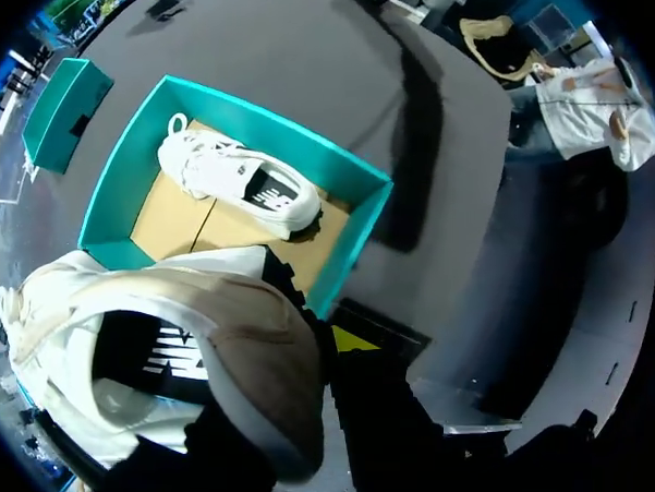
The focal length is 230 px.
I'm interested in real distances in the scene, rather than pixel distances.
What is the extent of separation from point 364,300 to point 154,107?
18.85 inches

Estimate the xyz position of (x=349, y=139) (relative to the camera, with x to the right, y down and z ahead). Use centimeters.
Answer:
(4.0, -19.3, 38.5)

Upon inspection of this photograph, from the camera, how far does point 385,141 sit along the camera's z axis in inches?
15.49

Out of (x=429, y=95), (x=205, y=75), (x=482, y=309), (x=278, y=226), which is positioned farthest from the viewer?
(x=482, y=309)

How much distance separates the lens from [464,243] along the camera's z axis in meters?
0.419

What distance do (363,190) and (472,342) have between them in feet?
5.295

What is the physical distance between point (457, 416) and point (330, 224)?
6.793 ft

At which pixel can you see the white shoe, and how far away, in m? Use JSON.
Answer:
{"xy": [239, 181], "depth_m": 0.256}

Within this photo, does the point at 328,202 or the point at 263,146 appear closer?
the point at 263,146

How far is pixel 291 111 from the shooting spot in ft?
1.218

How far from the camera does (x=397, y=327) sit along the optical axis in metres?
0.403

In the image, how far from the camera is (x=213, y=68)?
347 millimetres

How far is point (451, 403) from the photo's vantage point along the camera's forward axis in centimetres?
130.7

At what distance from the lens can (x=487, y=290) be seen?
1323 mm

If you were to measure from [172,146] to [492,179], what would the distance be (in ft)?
2.123

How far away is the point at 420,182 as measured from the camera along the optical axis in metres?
0.404

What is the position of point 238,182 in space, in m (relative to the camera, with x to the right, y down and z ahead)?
(-0.107, -0.076, 0.256)

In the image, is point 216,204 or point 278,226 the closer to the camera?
point 278,226
